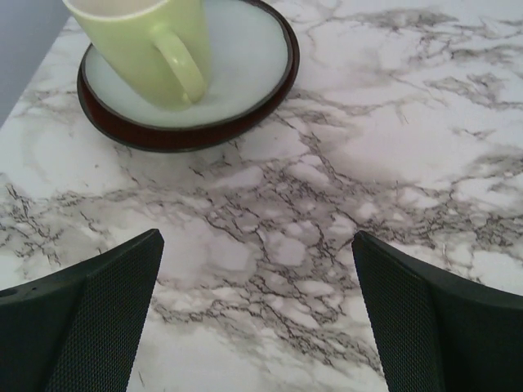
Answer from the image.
(1) Is my end effector aligned on the plate at pixel x=254, y=57 inside 4.1 cm?
Solution: Yes
(2) Fingertips: closer than 20 cm to the pale green mug at pixel x=148, y=49?
Solution: Yes
(3) In the approach direction, what's the distance between the fingertips and the plate at pixel x=254, y=57, in cm? Digits only.
Solution: 20.5
